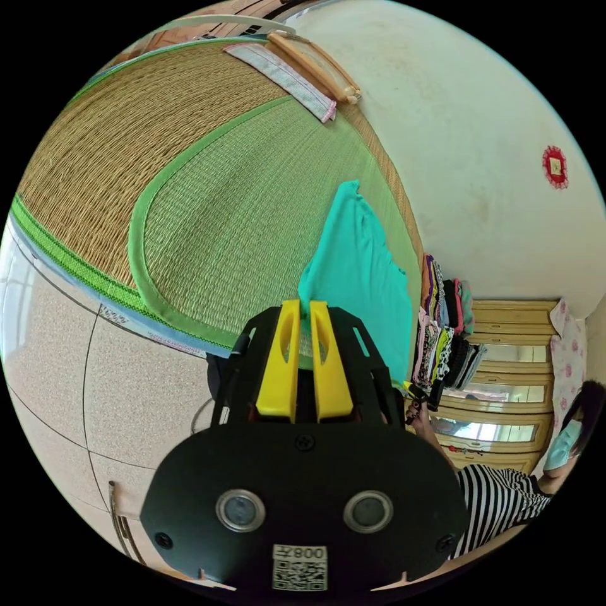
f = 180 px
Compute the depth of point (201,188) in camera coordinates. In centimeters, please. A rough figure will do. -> Roughly 15 cm
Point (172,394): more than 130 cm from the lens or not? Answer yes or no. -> No
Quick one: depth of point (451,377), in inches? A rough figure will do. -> Roughly 43 in
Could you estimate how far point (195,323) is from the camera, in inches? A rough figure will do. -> Roughly 6 in
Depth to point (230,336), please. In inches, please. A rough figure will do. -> Roughly 7 in
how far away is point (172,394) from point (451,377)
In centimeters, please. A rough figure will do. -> Roughly 184 cm
